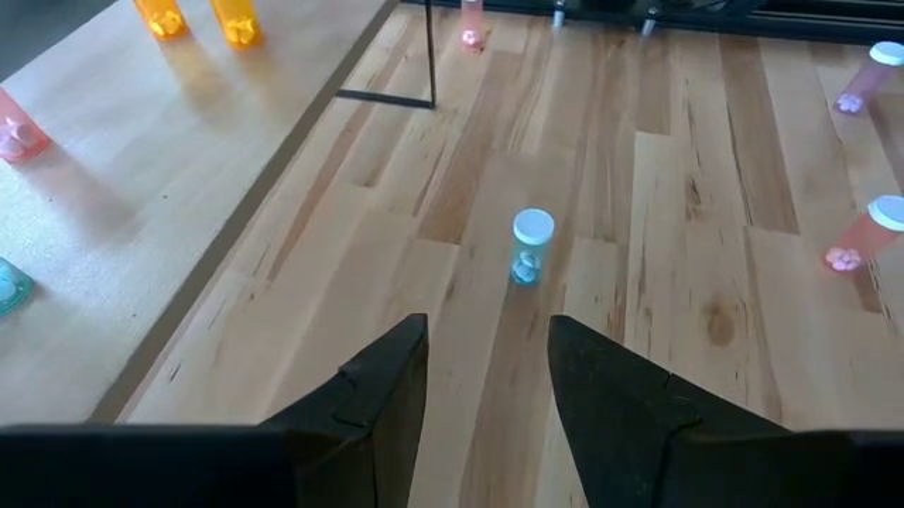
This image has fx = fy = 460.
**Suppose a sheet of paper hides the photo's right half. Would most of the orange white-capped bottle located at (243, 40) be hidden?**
no

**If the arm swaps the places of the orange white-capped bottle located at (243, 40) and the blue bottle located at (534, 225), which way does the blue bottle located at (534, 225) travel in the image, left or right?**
left

